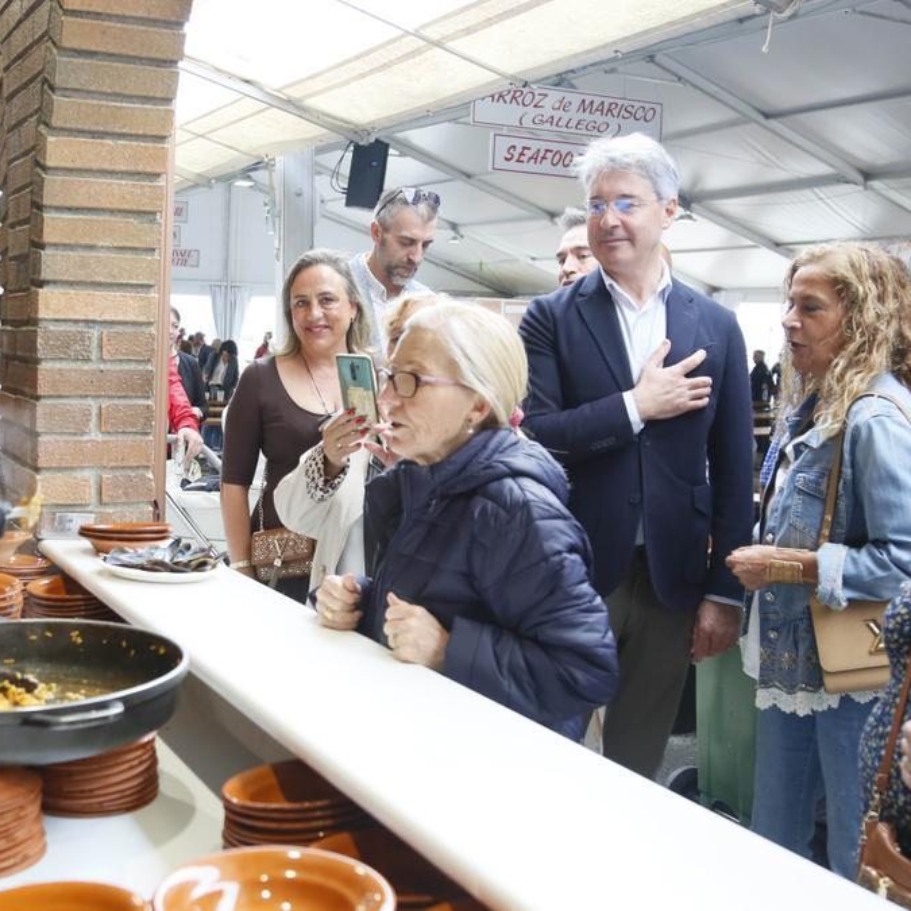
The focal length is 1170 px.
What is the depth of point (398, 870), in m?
1.45
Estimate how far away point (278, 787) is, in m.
1.53
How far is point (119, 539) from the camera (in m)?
2.74
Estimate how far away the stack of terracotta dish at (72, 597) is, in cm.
250.6
